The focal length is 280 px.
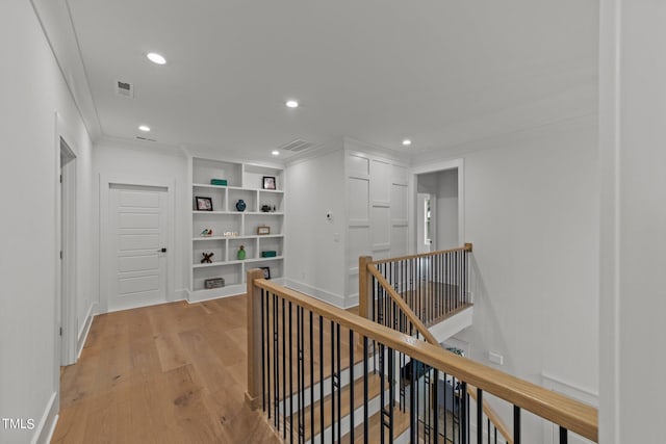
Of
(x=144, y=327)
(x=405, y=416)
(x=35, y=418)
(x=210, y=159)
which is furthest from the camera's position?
(x=210, y=159)

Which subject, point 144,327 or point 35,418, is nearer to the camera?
point 35,418

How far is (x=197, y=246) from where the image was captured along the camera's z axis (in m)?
4.88

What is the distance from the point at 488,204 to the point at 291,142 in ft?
10.8

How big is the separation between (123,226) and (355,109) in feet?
12.8

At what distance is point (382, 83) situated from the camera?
259 cm

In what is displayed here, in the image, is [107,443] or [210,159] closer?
[107,443]

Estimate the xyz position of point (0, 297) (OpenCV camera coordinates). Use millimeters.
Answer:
(-1428, 326, 1182)

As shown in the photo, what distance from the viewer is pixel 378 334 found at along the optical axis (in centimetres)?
111

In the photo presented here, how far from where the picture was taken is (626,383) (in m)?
0.48

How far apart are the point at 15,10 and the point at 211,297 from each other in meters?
4.23

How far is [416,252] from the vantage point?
554cm

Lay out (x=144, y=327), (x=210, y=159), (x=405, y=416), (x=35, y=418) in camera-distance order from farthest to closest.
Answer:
1. (x=210, y=159)
2. (x=144, y=327)
3. (x=405, y=416)
4. (x=35, y=418)

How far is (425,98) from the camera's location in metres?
2.91

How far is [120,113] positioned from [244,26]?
2359 millimetres

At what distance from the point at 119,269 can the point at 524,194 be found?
6159mm

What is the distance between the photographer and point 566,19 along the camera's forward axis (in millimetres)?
1778

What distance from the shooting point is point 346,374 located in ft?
8.53

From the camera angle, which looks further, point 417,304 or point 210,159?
point 210,159

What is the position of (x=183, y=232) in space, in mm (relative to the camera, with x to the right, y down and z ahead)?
(-2557, 178, 4711)

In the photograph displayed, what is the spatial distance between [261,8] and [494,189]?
3996 millimetres

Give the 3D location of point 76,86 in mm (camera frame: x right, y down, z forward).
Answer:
(-2355, -1242, 2525)

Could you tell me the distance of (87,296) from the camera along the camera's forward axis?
11.7 ft
